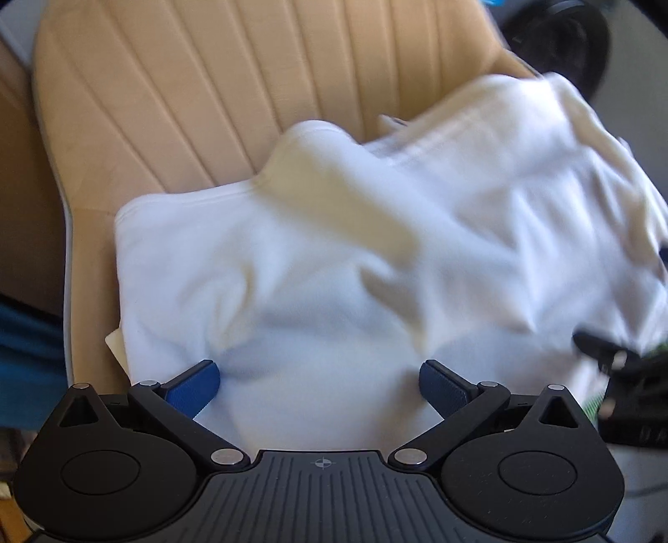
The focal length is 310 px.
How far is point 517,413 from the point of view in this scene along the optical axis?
7.7 cm

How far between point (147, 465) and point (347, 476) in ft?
0.139

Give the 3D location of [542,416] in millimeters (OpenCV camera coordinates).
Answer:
(61, 35, 67)

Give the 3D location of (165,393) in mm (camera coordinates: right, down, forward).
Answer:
(-53, 34, 91)

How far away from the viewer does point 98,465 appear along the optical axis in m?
0.047

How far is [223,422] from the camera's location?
0.408ft

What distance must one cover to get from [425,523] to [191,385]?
95mm

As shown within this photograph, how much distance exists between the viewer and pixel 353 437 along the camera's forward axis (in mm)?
121

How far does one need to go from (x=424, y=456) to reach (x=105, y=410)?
0.083m

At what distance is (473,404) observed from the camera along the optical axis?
0.079 meters

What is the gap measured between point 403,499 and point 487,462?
21 millimetres

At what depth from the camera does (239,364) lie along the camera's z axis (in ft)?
0.434

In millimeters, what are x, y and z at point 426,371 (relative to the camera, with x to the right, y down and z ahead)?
(41, 32, 118)

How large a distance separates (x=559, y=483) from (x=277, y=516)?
0.184 ft

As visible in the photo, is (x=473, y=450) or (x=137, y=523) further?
(x=473, y=450)

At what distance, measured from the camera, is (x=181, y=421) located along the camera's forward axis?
7.2 cm

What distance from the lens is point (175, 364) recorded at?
12.8 cm

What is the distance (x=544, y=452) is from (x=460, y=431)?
2.3 cm

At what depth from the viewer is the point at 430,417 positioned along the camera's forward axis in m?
0.122
